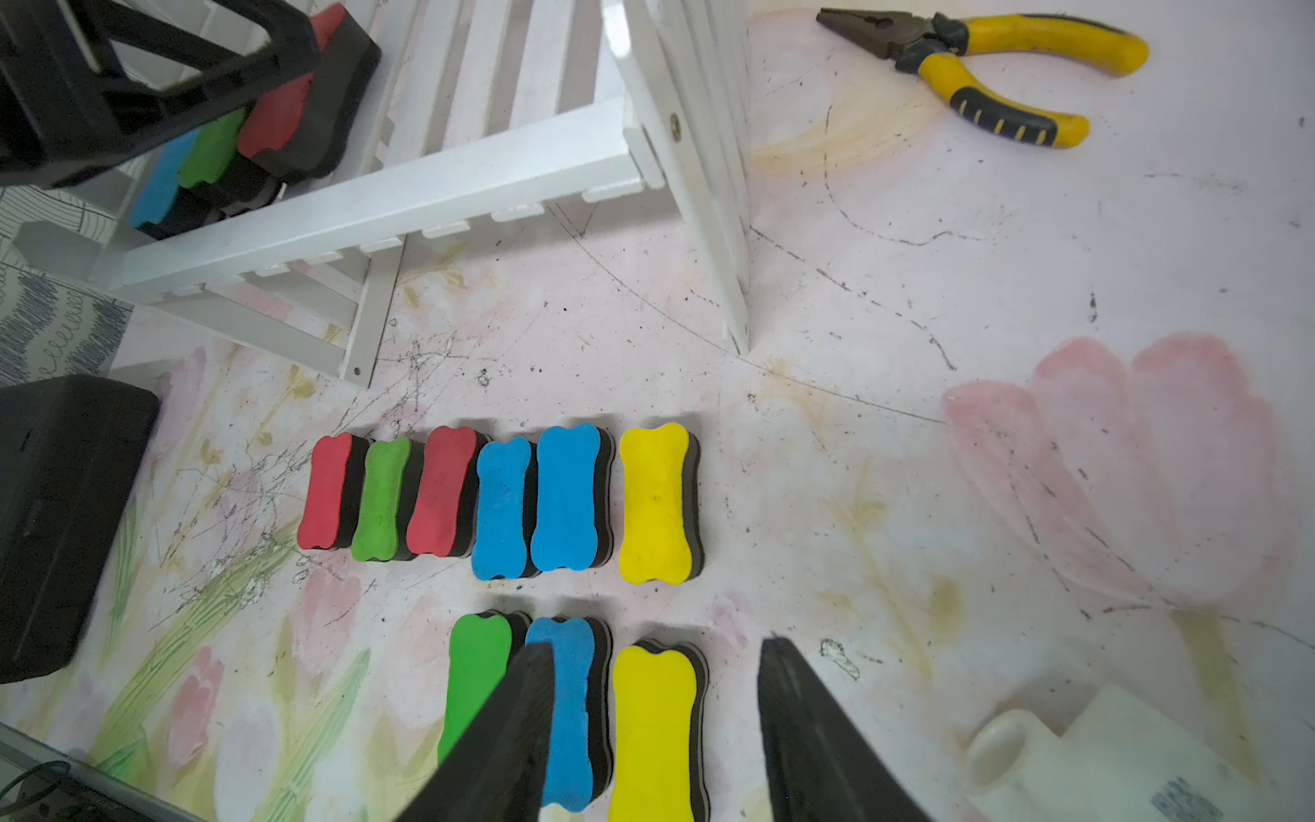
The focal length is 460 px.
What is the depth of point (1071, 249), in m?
0.206
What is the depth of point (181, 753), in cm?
31.4
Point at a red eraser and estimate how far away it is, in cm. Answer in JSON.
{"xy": [440, 529], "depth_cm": 26.5}
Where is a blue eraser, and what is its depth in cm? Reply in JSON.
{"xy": [572, 535], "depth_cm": 23.4}
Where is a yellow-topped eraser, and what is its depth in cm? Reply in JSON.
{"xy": [659, 455], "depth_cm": 22.7}
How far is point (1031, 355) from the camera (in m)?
0.200
